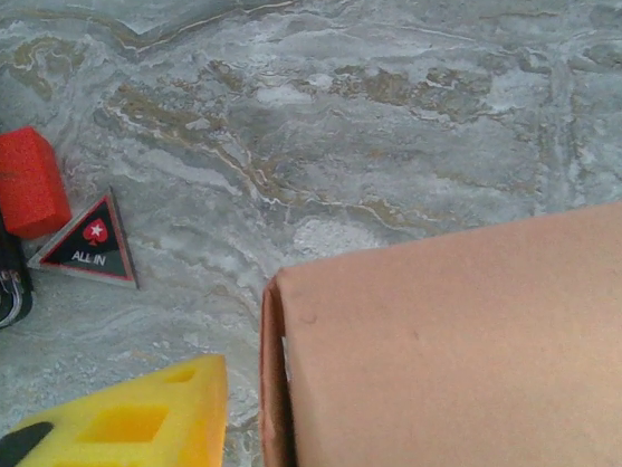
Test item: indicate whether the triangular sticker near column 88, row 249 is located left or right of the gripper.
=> left
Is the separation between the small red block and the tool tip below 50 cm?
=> yes
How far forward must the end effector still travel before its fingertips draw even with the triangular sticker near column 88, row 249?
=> 16.6 cm
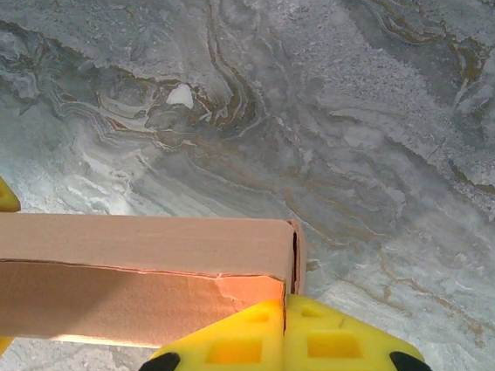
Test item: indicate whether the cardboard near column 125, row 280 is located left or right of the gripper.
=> left
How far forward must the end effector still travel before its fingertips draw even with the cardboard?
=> 0.9 cm
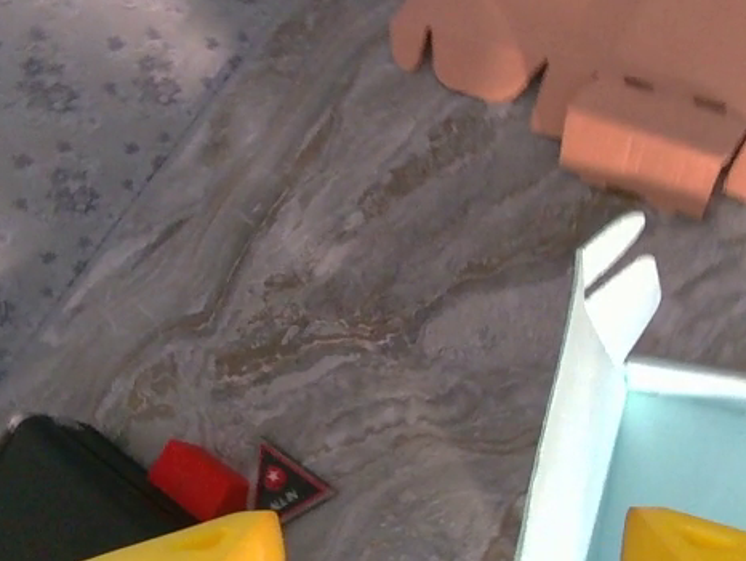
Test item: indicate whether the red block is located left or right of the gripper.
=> left
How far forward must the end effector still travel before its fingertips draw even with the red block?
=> 23.1 cm
